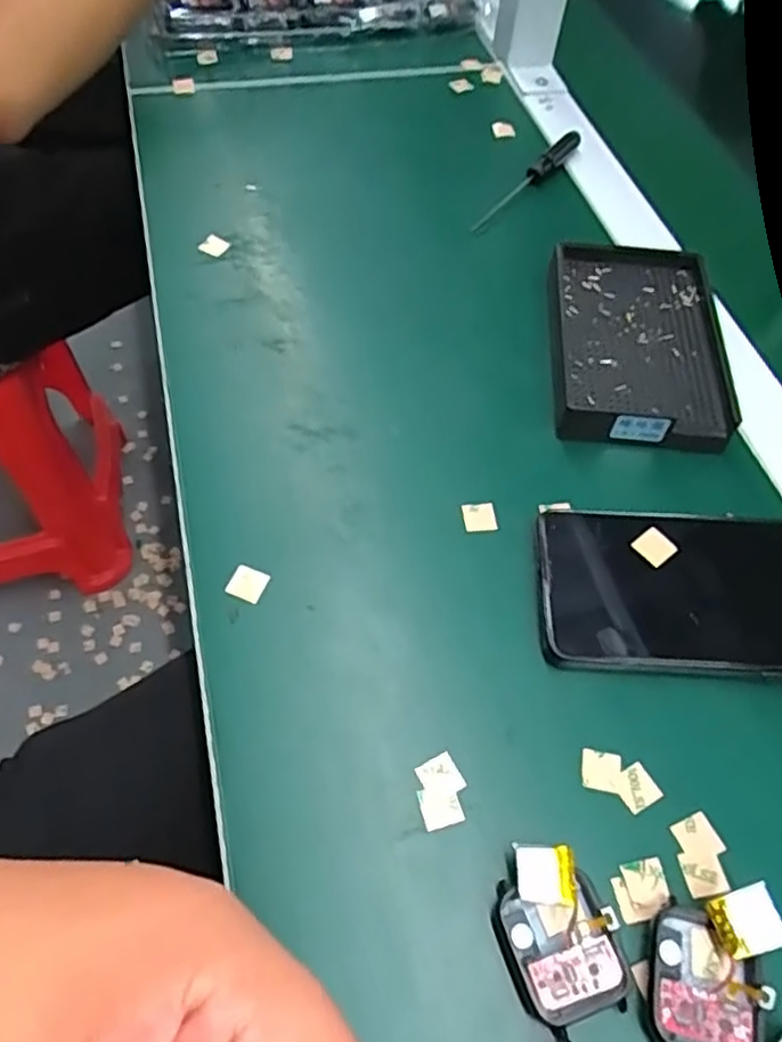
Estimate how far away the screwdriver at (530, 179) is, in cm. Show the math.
Edge pixels: (573, 130), (474, 233)
Physical span across the view ≈ 9.9 cm
Span in the image = sqrt((573 - 474)^2 + (233 - 130)^2) = 143 px
Focal length ≈ 730 px
Distance from the camera = focal length * physical span / span in the image = 730 * 9.9 / 143 = 50.5 cm
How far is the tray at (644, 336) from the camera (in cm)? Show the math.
Edge pixels: (645, 249), (645, 445)
Physical span across the view ≈ 11.3 cm
Span in the image = 445 - 249 = 196 px
Distance from the camera = focal length * physical span / span in the image = 730 * 11.3 / 196 = 42.1 cm
